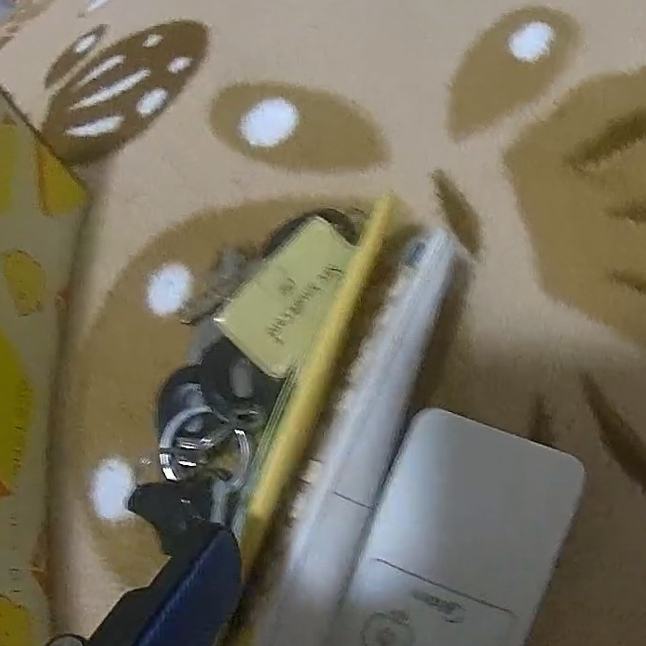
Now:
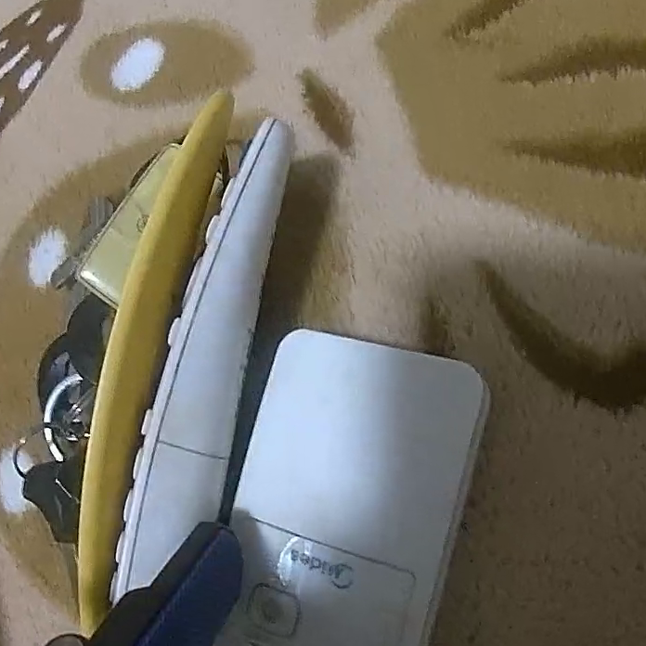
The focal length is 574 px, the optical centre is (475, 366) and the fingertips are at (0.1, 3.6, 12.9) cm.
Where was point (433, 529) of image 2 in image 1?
[534, 580]
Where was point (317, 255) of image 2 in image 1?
[449, 347]
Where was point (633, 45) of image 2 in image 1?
out of view
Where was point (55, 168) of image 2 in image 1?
[179, 204]
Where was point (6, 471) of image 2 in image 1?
[105, 479]
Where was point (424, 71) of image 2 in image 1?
[545, 194]
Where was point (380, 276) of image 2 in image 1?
[497, 371]
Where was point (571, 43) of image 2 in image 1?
out of view
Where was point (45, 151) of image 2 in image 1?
[168, 183]
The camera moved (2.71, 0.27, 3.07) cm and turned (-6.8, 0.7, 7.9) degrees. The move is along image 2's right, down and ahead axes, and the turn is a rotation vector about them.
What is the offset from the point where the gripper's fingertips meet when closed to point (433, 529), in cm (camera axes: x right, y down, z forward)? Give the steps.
In image 1: (534, 580)
Lens distortion: small
Without the rotation = (534, 580) rotated by (6.8, -0.7, -7.9) degrees = (548, 496)
Shift in x = 548 - 433 = 115 px
Pixels from centre = 548 - 475 = 73 px
Depth = (focal length × move right - pixels from centre × move ahead) / shift = (574 × 2.71 - 73 × 3.07) / 115 = (1555.54 - 224.11) / 115 = 1331.43 / 115 = 11.6 cm
Right of the camera = (x - centre x) × depth / focal length = (433 - 475) × 11.6 / 574 = -0.8 cm
Down from the camera = (y - centre y) × depth / focal length = (529 - 366) × 11.6 / 574 = 3.3 cm
From the fingertips = (right, down, depth) - fingertips = (-0.8, 3.3, 11.6) - (0.1, 3.6, 12.9) = (-0.9, -0.3, -1.3) cm
If I closed now, would that point be between the fingertips? yes
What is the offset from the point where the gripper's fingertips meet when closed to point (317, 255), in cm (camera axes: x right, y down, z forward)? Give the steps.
In image 1: (449, 347)
Lens distortion: small
Without the rotation = (449, 347) rotated by (6.8, -0.7, -7.9) degrees = (435, 283)
Shift in x = 435 - 317 = 118 px
Pixels from centre = 435 - 475 = -40 px
Depth = (focal length × move right - pixels from centre × move ahead) / shift = (574 × 2.71 - (-40) × 3.07) / 118 = (1555.54 - (-122.8)) / 118 = 1678.34 / 118 = 14.2 cm
Right of the camera ≈ -4.1 cm
Down from the camera ≈ -2.8 cm
From the fingertips = (right, down, depth) - fingertips = (-4.1, -2.8, 14.2) - (0.1, 3.6, 12.9) = (-4.2, -6.4, 1.3) cm
If I closed now, would that point be between the fingertips? no
